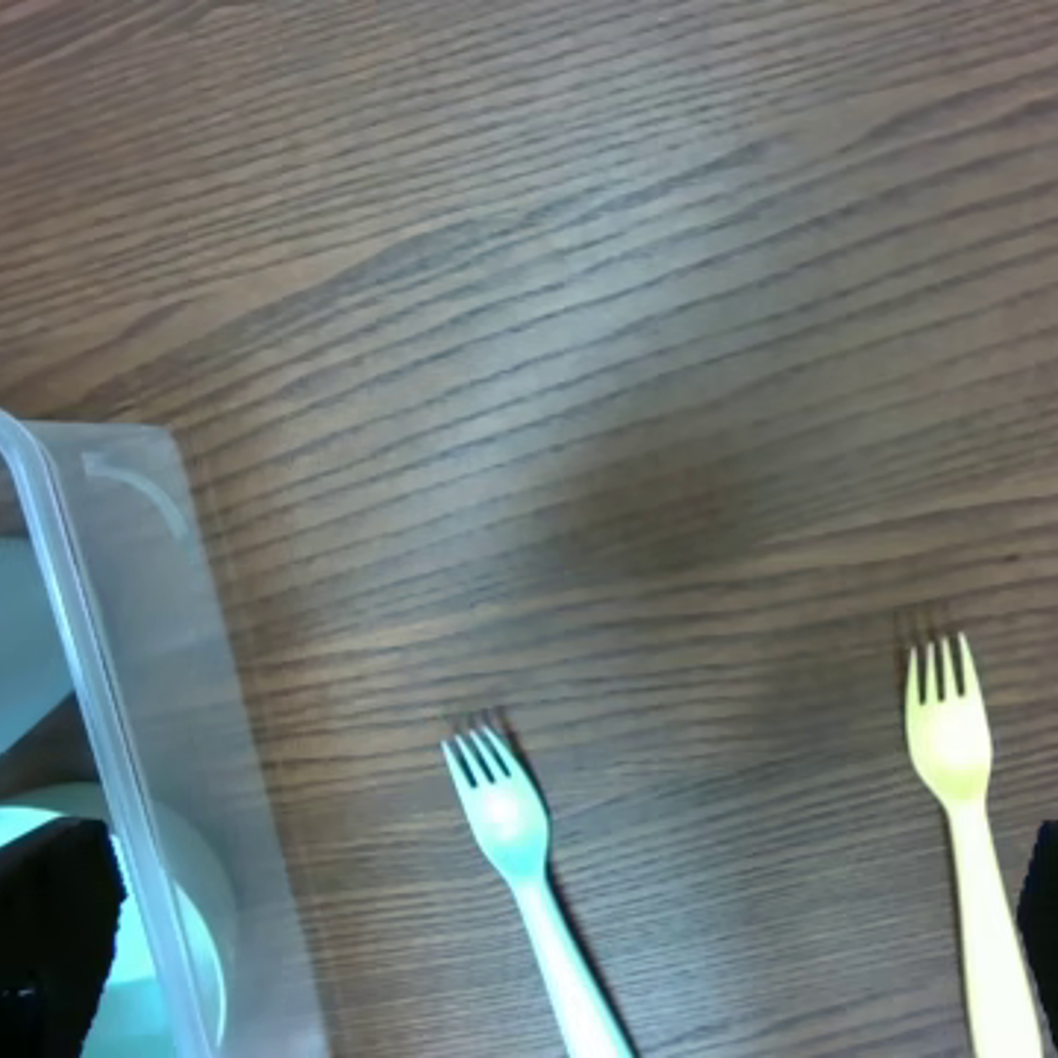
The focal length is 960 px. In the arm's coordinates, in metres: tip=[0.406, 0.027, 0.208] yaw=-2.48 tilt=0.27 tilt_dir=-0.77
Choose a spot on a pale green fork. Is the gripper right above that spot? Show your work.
Pale green fork: pixel (947, 718)
Going straight down, the gripper lands at: (587, 530)
Error right in the picture ≈ 0.115 m
Error up in the picture ≈ -0.058 m
Picture right, in the arm's axes = (cos(yaw), sin(yaw)) = (cos(-2.48), sin(-2.48)) = (-0.789, -0.614)
Picture up, in the arm's axes = (-sin(yaw), cos(yaw)) = (0.614, -0.789)
Move = error right × picture right + error up × picture up = 0.115 × (-0.789, -0.614) + (-0.058) × (0.614, -0.789) = (-0.126, -0.025) m
New position = tip + move = (0.406, 0.027) + (-0.126, -0.025) = (0.280, 0.002) m
Distance to move = √((-0.126)² + (-0.025)²) = 0.128 m
Lined up (within 0.02 m)? 0.128 ≥ 0.02, so no
